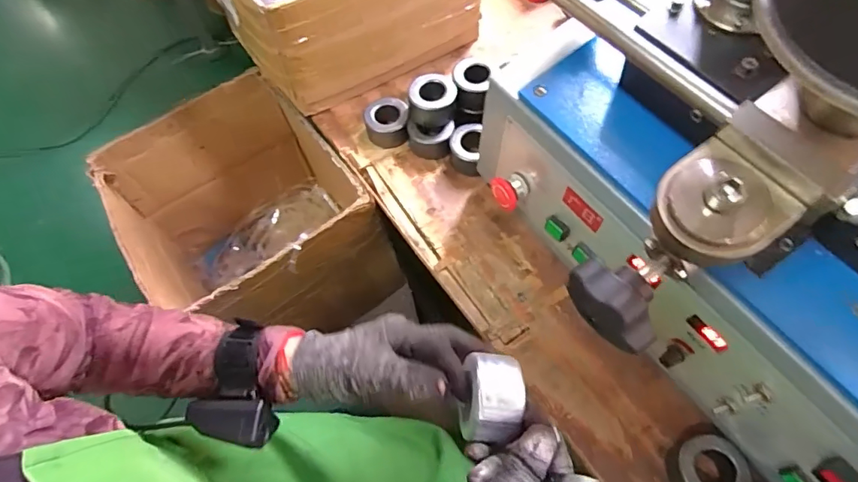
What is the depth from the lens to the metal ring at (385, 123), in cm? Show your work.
Opposite edges: (385, 97), (385, 148)
True size across the line of sight ~ 7.0 cm
Apparent size = 148 - 97 = 51 px
Focal length ~ 480 px
Depth = focal length * true size / apparent size = 480 * 7.0 / 51 = 65.9 cm
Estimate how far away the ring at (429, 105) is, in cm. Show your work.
Opposite edges: (432, 73), (432, 131)
True size across the line of sight ~ 7.6 cm
Apparent size = 131 - 73 = 58 px
Depth = focal length * true size / apparent size = 480 * 7.6 / 58 = 62.9 cm
